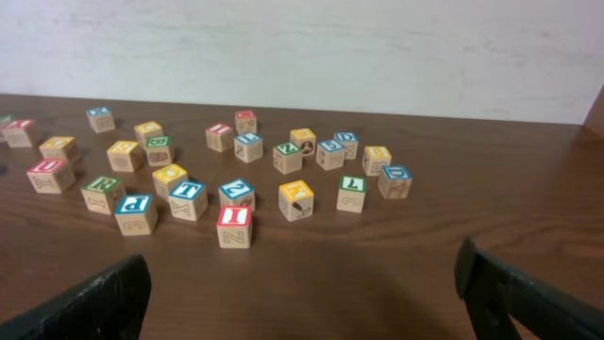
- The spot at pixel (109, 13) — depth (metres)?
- The depth is 0.525 metres.
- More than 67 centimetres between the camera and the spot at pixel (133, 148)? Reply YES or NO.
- NO
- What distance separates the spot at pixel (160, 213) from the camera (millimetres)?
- 340 millimetres or so.
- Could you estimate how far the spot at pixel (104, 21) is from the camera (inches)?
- 20.9 inches from the camera.
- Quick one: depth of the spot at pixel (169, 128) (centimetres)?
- Roughly 51.1 centimetres.
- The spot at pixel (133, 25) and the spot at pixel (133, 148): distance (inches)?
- My estimate is 10.7 inches.
